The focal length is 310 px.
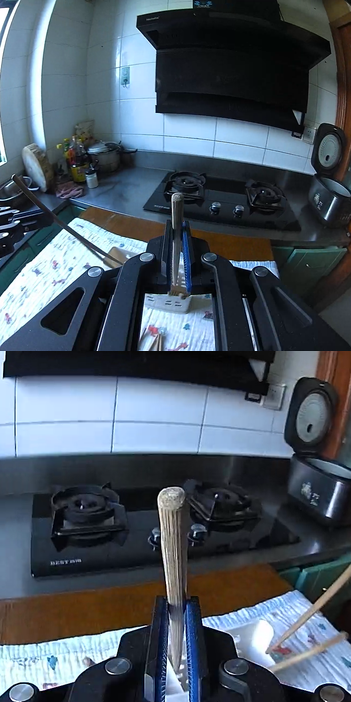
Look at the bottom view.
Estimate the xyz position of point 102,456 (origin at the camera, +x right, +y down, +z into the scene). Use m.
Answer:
(-0.243, -0.232, 0.997)

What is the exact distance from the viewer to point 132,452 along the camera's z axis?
1054 millimetres

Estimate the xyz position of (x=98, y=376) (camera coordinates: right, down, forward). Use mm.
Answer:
(-228, -447, 826)

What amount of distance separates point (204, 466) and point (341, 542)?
57.3 cm

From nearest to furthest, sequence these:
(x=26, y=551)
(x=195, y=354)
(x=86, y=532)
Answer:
(x=26, y=551) → (x=86, y=532) → (x=195, y=354)

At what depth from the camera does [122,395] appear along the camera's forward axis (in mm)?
941

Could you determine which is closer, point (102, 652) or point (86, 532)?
point (102, 652)

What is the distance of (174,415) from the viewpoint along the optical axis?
41.02 inches

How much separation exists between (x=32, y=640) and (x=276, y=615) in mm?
451

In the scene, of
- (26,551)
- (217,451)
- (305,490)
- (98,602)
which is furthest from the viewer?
(217,451)

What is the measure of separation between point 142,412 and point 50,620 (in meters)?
0.753

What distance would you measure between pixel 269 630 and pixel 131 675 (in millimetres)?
310

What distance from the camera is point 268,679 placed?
73 mm

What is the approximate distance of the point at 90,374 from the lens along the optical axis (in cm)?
81.4

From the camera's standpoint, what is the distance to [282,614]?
57.3 centimetres

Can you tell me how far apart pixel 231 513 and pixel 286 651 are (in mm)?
526

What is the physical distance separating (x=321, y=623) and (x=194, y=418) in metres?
0.815

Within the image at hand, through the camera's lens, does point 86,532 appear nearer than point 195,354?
Yes

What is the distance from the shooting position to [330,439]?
3.817 feet

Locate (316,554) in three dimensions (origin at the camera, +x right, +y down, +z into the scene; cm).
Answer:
(41.5, 8.3, 84.6)

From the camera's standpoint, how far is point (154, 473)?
1.096m

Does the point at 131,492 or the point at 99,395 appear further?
the point at 131,492

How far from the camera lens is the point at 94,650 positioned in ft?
1.478
